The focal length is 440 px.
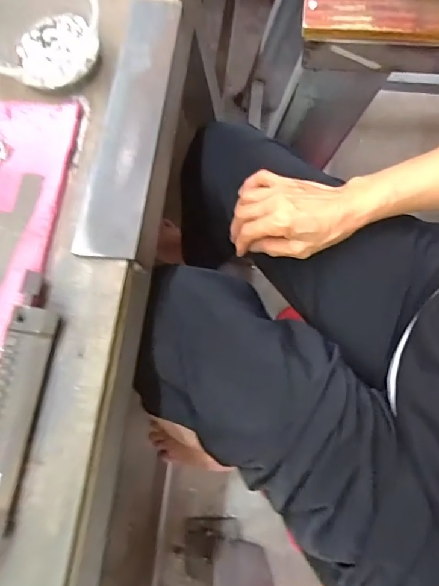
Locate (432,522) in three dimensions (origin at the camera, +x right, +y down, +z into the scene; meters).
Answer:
(0.155, 0.163, 0.337)

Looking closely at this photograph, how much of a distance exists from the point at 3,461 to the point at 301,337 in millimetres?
261

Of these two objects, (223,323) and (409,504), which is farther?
(223,323)

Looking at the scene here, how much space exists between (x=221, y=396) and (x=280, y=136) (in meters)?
0.363

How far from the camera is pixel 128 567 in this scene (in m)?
1.008

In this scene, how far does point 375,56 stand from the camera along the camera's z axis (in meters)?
0.425

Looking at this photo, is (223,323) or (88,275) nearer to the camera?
(88,275)

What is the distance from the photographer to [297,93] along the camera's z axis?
0.506m

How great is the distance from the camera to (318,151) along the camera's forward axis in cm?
59.8

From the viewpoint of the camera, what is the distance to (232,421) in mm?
401

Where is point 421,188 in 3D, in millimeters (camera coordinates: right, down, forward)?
(192, -100, 394)

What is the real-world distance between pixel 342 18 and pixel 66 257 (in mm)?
349

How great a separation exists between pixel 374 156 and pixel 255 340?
0.910m

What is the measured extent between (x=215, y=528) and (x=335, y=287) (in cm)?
70.4

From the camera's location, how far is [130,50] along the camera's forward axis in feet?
1.208

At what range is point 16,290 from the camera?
339mm

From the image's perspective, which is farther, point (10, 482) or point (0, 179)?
point (0, 179)

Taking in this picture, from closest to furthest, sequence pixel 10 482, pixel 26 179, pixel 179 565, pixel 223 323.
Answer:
pixel 10 482 < pixel 26 179 < pixel 223 323 < pixel 179 565

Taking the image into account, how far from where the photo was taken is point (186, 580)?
0.983m

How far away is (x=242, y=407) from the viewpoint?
0.399m

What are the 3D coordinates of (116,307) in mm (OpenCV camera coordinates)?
(-78, 9, 346)

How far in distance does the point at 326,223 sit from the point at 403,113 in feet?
2.643

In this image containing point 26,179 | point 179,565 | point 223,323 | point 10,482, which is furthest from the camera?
point 179,565
